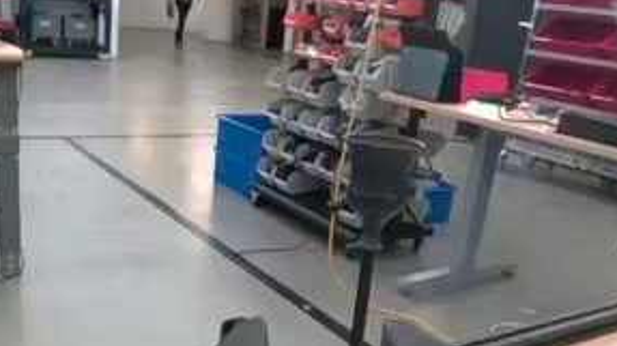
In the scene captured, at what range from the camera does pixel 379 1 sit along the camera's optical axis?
2886 mm

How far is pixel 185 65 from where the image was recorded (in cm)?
566.2

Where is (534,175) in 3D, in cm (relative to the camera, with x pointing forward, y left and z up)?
(520.1, -163.6, -2.8)

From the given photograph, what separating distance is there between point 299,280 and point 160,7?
3.498 m

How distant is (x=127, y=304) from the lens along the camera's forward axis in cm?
245.3

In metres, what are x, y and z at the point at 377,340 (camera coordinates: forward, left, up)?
(2.488, -0.245, -0.607)

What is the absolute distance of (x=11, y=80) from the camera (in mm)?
2430

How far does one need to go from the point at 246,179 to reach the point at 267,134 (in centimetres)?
32.6

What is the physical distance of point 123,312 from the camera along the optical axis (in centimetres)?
237.6

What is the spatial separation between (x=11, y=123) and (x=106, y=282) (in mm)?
679

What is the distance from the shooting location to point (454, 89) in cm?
280.6

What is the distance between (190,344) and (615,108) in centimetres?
401.5

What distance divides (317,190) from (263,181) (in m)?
0.373

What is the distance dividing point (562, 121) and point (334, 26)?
1.305 m

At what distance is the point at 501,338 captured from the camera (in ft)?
1.849

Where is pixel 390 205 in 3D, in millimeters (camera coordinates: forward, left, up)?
(280, -32, -13)

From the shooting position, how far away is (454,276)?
10.090 ft

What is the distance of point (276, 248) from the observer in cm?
321.7

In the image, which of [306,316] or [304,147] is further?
[304,147]
